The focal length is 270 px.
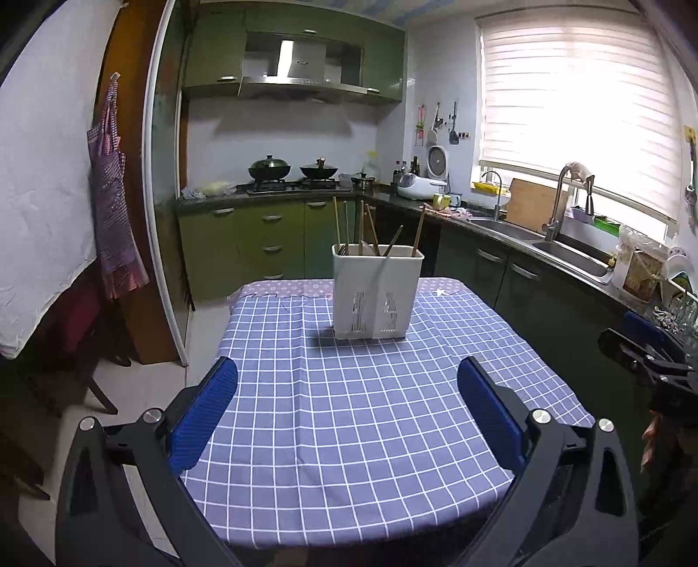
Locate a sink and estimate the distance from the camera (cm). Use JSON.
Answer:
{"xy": [567, 253], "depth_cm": 89.3}

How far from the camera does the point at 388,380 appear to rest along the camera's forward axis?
15.26 inches

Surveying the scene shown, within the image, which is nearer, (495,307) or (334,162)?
(495,307)

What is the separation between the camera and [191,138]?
1.672 metres

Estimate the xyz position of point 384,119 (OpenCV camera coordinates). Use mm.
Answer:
(360, -1568, 2180)

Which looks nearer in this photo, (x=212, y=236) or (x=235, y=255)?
(x=212, y=236)

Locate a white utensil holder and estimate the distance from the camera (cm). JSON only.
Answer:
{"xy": [375, 295], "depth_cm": 43.8}

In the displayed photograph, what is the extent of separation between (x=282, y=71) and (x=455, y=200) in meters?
1.610

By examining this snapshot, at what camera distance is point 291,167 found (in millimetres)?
2157

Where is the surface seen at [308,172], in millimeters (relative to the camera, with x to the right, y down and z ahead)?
(-297, -883, 1960)

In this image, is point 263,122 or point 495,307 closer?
point 495,307

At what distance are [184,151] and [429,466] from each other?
2.311 m

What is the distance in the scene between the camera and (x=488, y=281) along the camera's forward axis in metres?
1.013

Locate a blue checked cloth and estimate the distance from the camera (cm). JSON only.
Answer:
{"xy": [358, 419], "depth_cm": 31.9}

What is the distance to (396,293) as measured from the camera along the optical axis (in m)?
0.440

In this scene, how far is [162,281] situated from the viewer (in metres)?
1.060

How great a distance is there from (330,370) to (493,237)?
88.7 cm

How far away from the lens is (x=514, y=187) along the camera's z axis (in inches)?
51.25

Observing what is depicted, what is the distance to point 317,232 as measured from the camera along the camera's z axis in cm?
194.0

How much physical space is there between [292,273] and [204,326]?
766 mm
